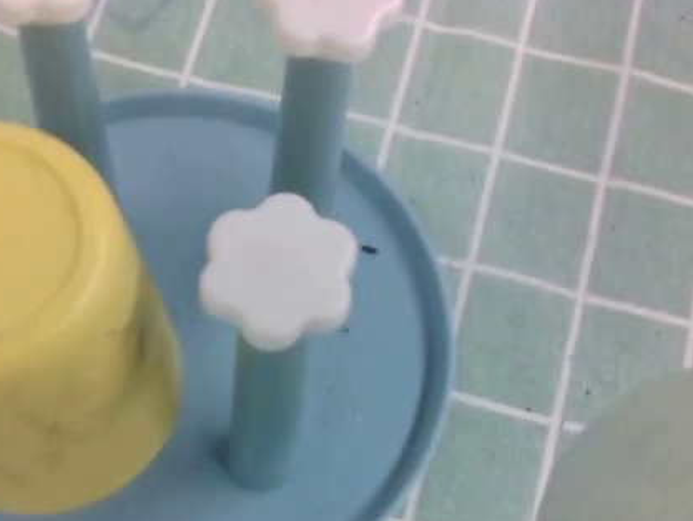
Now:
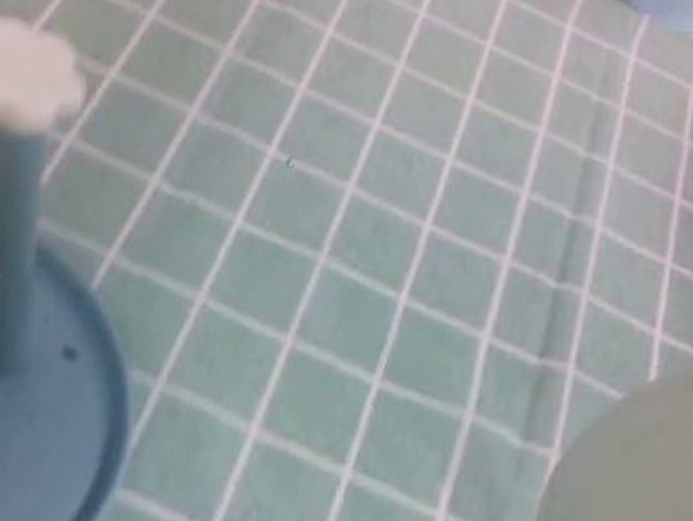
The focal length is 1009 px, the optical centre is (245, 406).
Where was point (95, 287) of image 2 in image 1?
[382, 166]
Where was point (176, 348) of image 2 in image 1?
[479, 219]
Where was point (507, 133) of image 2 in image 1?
out of view
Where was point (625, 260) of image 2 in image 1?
out of view
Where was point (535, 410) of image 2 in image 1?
out of view
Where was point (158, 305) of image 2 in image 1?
[450, 172]
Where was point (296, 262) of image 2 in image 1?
[596, 84]
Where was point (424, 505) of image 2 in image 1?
out of view
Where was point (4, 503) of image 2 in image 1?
[337, 426]
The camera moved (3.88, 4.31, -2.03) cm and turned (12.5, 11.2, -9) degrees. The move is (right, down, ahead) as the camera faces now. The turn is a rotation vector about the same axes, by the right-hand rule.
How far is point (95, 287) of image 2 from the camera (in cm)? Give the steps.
Match in image 1: (382, 166)
Lens distortion: small
Without the rotation = (382, 166) rotated by (-12.5, -11.2, 9) degrees = (201, 400)
Shift in y = 400 - 287 = 113 px
Pixels from centre = 400 - 406 = -6 px
Depth = (focal length * move down - pixels from centre * move ahead) / shift = (1009 * 4.31 - (-6) * (-2.03)) / 113 = (4348.79 - 12.18) / 113 = 4336.61 / 113 = 38.4 cm
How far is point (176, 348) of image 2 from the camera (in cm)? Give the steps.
Match in image 1: (479, 219)
Lens distortion: small
Without the rotation = (479, 219) rotated by (-12.5, -11.2, 9) degrees = (284, 465)
Shift in y = 465 - 348 = 117 px
Pixels from centre = 465 - 406 = 59 px
Depth = (focal length * move down - pixels from centre * move ahead) / shift = (1009 * 4.31 - 59 * (-2.03)) / 117 = (4348.79 - (-119.77)) / 117 = 4468.56 / 117 = 38.2 cm
